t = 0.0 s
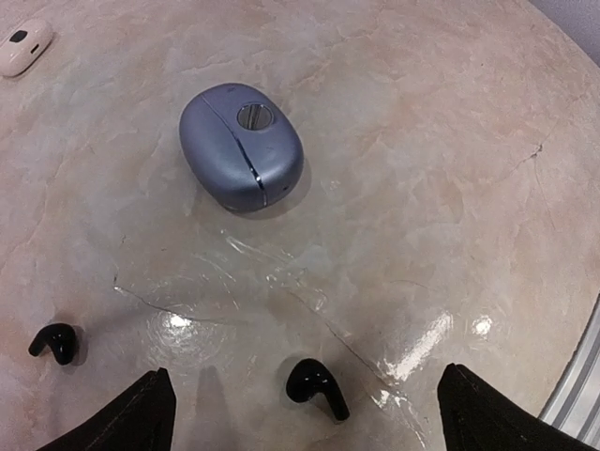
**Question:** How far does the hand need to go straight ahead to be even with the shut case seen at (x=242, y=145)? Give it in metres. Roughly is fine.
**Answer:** Approximately 0.07 m

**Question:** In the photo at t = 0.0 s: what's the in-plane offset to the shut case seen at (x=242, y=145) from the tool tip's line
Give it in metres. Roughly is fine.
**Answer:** 0.02 m to the left, then 0.06 m up

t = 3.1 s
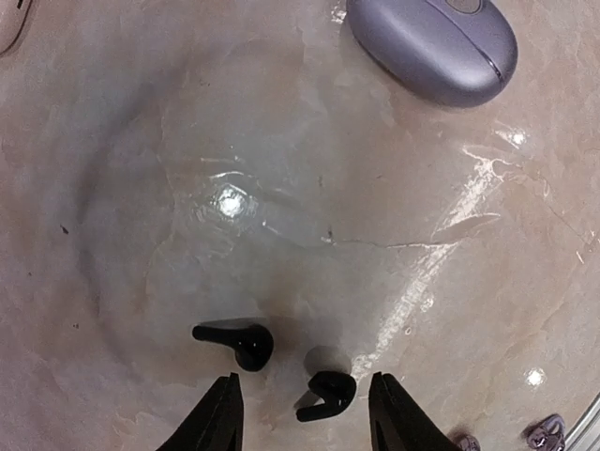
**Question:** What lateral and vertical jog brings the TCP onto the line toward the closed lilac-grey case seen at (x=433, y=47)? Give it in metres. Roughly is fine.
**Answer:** 0.04 m to the right, then 0.10 m up

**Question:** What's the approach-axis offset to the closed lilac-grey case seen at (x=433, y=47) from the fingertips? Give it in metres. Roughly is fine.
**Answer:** Approximately 0.04 m

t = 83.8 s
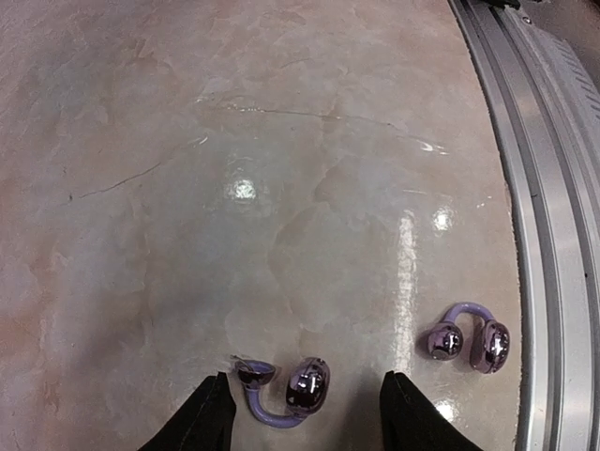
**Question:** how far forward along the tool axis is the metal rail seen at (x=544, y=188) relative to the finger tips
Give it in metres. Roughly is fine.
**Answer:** Approximately 0.07 m

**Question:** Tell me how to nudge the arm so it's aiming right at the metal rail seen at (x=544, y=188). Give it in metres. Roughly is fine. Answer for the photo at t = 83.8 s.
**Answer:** 0.12 m to the right, then 0.04 m up

